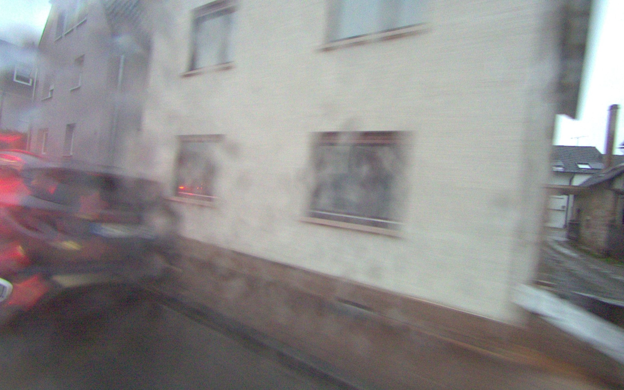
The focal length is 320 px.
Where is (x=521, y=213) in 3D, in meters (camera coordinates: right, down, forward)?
(2.38, 0.11, 3.67)

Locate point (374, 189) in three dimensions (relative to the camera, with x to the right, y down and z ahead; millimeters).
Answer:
(943, -207, 4938)

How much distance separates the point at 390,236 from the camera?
441 centimetres

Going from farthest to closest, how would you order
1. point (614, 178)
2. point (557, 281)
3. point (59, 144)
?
point (614, 178)
point (59, 144)
point (557, 281)

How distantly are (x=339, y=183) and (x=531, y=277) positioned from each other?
3015mm

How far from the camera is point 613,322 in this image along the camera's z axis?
5.29 m

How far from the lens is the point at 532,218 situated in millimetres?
3696

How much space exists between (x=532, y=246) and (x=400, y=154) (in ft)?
7.01

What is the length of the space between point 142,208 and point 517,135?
4.24 m

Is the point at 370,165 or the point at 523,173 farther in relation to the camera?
the point at 370,165

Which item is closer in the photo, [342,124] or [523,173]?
[523,173]

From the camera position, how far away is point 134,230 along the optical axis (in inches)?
130

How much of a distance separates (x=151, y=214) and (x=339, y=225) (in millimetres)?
2546

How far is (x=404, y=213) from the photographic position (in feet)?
14.4

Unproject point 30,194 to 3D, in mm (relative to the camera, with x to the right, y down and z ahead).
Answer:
(-2551, -79, 2888)

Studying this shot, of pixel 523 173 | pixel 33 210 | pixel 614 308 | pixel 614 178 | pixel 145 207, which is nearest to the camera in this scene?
pixel 33 210

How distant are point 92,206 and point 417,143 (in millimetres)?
3789

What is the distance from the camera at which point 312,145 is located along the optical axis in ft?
17.1

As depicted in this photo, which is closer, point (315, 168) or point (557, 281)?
point (315, 168)

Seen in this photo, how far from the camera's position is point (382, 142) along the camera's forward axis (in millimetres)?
4675

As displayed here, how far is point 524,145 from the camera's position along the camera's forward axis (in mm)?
3689

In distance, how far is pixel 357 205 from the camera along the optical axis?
17.6 ft

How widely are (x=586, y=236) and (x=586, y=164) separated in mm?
22486
